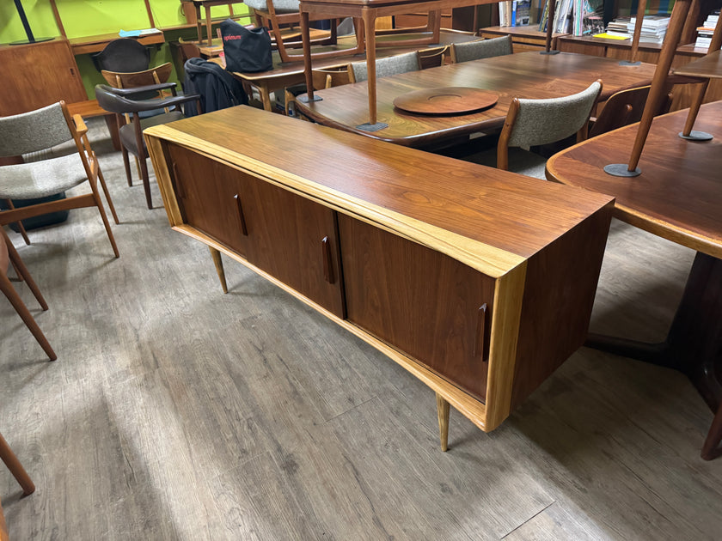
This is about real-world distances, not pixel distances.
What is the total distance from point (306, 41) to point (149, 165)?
2.31 meters

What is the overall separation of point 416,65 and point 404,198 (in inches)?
74.8

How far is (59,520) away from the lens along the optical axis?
127 cm

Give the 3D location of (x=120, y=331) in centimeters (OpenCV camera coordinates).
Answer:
(-98, 25, 197)

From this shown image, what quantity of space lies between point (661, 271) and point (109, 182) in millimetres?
3446

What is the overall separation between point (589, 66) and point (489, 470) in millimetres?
2076

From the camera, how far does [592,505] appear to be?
1197 mm

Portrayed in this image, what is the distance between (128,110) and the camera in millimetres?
2525

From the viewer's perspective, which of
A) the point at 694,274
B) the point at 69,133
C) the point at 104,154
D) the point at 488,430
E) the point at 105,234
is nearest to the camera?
the point at 488,430

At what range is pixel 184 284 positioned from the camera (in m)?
2.25

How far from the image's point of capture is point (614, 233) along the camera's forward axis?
2.34m

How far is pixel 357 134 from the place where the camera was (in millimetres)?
1688

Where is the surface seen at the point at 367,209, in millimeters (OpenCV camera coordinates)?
(15, -138, 1086)

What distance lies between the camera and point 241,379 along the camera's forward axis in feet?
5.53

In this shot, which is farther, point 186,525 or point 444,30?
point 444,30

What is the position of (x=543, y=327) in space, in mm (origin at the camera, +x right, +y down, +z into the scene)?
(404, 127, 1068)

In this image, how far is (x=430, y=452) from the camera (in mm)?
1373

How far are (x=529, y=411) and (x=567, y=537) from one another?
15.3 inches

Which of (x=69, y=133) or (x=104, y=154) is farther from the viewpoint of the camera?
(x=104, y=154)

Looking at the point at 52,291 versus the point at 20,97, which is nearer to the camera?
the point at 52,291

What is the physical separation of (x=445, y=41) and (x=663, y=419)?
3067 mm

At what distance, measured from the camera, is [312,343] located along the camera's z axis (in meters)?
1.82

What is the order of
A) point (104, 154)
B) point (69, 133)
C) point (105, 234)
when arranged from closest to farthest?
point (69, 133) → point (105, 234) → point (104, 154)
